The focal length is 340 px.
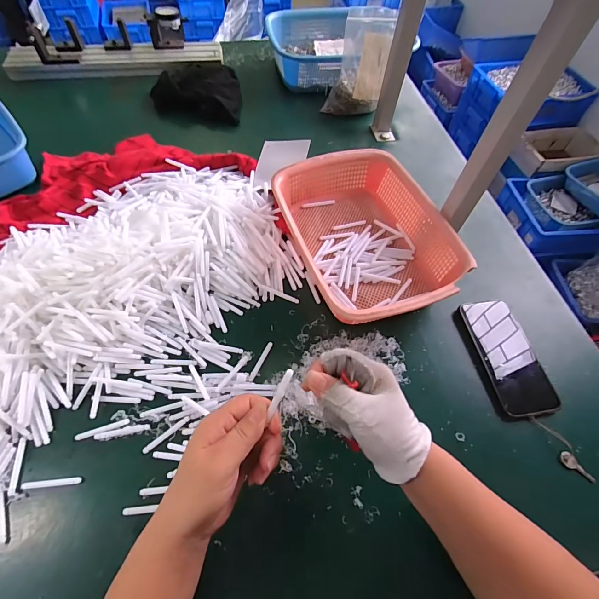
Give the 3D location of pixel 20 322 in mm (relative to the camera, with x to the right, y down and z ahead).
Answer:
(-346, 28, 416)

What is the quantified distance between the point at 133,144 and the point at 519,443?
0.791 meters

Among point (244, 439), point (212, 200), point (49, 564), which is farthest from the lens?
point (212, 200)

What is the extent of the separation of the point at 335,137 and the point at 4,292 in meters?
0.626

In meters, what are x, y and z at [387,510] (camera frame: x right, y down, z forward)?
(0.094, 0.226, 0.358)

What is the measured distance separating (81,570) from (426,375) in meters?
0.426

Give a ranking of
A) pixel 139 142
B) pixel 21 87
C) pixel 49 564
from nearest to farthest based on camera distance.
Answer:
1. pixel 49 564
2. pixel 139 142
3. pixel 21 87

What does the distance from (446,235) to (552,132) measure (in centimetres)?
122.7

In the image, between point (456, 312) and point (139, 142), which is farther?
point (139, 142)

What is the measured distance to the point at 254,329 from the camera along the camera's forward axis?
46.9 cm

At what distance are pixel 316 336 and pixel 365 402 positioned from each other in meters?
0.189

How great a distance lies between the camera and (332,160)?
550mm

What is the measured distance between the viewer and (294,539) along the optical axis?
0.347m

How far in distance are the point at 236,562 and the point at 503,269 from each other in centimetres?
54.8

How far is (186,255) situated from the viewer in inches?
18.96

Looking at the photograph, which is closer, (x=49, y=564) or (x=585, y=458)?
(x=49, y=564)

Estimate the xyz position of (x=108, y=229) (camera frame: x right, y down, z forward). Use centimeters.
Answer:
(-27.9, -10.2, 48.9)

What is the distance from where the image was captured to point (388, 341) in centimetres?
46.1

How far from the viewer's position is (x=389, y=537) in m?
0.347

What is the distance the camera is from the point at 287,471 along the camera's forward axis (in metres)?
0.375

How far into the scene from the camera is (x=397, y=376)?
0.435 m

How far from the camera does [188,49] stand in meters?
0.820
